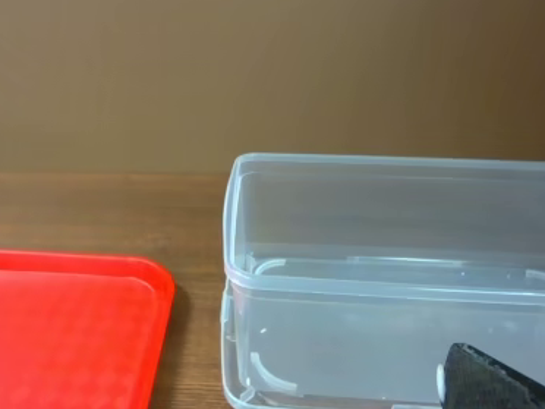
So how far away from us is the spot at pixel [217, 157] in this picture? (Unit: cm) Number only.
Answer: 61.5
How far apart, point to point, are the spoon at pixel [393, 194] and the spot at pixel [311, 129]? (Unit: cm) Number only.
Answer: No spoon in this image
